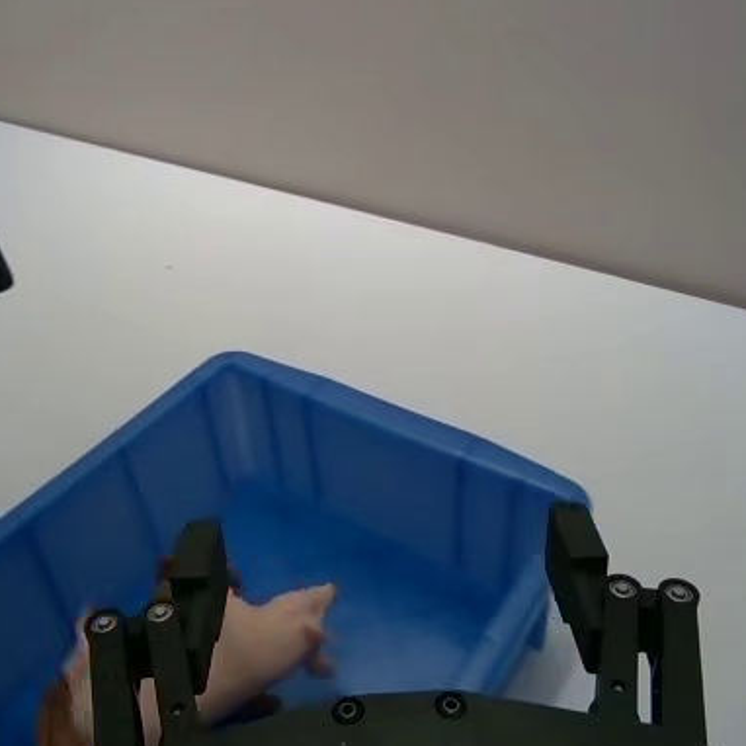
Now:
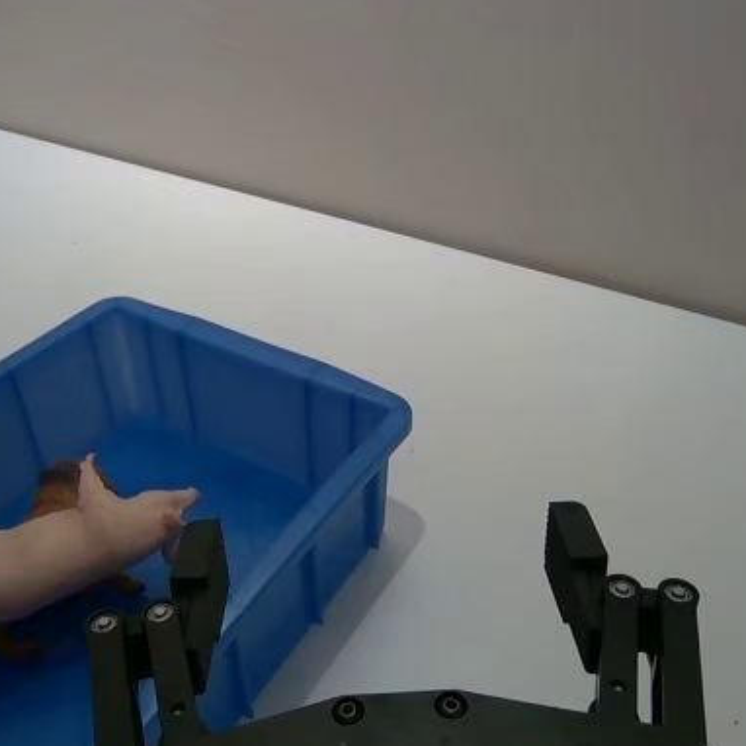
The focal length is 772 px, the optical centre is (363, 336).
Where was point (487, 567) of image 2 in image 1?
hidden
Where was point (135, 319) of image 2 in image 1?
[252, 377]
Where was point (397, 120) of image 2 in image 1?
[519, 129]
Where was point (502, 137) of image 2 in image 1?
[644, 147]
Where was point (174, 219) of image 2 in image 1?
[273, 241]
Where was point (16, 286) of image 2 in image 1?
[112, 320]
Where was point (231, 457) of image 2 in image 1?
[362, 531]
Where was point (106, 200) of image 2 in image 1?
[199, 220]
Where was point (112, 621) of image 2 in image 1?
on the gripper
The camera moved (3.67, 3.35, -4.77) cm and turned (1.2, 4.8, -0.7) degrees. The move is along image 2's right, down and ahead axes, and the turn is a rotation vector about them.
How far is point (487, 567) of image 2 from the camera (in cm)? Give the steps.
In image 1: hidden, so can't triangulate
Depth ~ 34.7 cm
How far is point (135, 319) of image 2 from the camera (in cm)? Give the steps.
In image 1: (252, 377)
Lens distortion: small
With the camera's turn undone = (252, 377) rotated by (-1.2, -4.8, 0.7) degrees = (184, 392)
Shift in y = 392 - 319 = 73 px
Pixels from centre = 392 - 336 = 56 px
Depth = (focal length * move down - pixels from centre * move ahead) / shift = (772 * 3.35 - 56 * (-4.77)) / 73 = (2586.2 - (-267.12)) / 73 = 2853.32 / 73 = 39.1 cm
